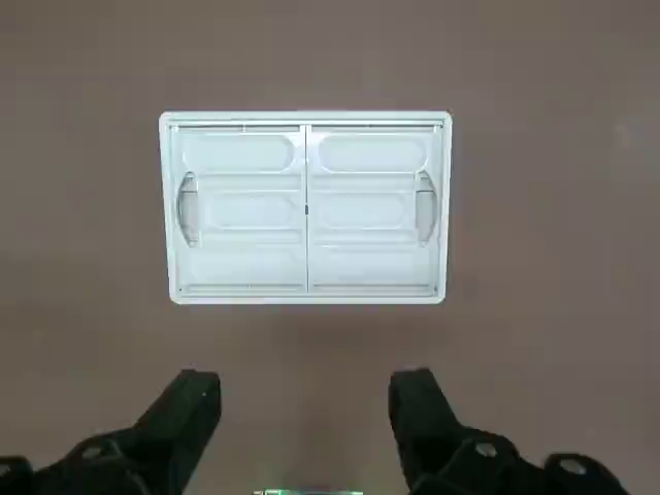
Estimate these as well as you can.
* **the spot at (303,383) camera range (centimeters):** 65.1
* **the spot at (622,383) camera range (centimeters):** 66.0
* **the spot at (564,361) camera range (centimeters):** 65.4
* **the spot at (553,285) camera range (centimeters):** 63.3
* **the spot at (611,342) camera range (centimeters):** 65.1
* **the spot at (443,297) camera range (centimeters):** 63.3
